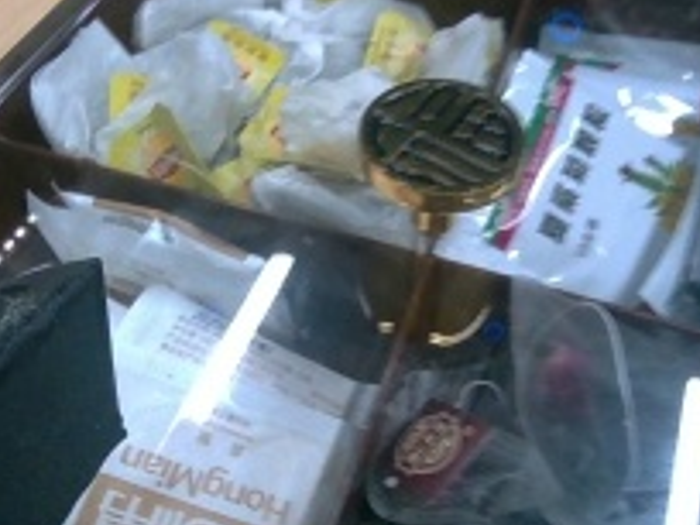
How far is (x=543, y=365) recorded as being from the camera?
16.1cm

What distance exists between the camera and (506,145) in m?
0.141

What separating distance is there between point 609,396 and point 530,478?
2.5 centimetres

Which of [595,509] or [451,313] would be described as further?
[451,313]

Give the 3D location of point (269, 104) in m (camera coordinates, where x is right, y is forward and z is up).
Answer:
(-0.025, 0.233, 0.049)

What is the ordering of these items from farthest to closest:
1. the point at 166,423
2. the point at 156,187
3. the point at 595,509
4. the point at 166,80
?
the point at 166,80 → the point at 156,187 → the point at 166,423 → the point at 595,509

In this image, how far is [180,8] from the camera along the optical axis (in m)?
0.245

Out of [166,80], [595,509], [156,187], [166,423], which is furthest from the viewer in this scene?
[166,80]

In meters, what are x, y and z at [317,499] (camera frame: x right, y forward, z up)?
(-0.007, 0.167, -0.053)

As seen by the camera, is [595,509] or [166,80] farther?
[166,80]

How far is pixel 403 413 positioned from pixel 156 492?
55 millimetres

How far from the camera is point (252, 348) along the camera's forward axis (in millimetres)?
182

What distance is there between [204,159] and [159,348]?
0.172ft

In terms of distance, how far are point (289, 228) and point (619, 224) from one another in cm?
8.4

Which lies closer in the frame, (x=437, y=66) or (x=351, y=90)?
(x=351, y=90)

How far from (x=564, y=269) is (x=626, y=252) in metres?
0.018

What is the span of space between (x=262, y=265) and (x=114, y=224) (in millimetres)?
38

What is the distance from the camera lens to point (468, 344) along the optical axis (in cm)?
17.2

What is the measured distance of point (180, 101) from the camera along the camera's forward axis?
204 millimetres

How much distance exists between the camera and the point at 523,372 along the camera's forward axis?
0.161 meters

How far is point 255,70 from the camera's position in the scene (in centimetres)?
24.4

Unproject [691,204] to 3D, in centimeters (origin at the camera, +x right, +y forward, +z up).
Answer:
(8.5, 18.1, 1.5)

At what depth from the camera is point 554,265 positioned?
18.0 centimetres
